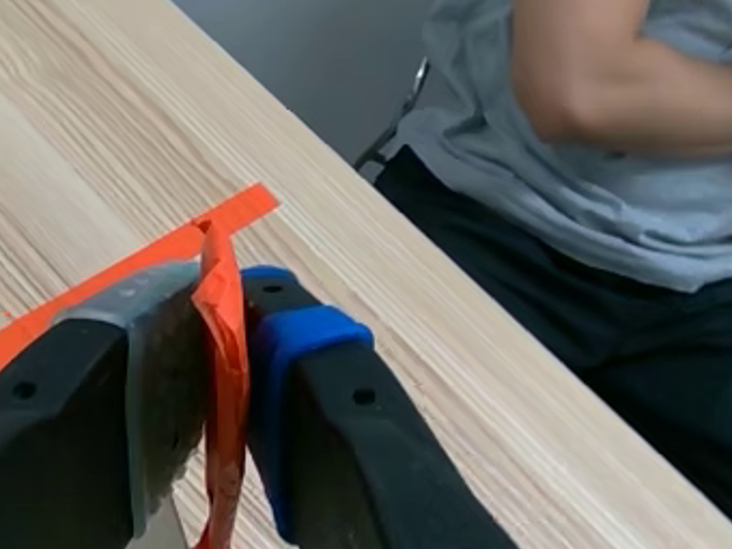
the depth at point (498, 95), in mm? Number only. 782
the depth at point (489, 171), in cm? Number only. 77.7
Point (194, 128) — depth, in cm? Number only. 50.8
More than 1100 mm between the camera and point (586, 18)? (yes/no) no
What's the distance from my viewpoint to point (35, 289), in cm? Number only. 40.7
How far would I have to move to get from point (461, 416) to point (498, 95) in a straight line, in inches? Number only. 16.0
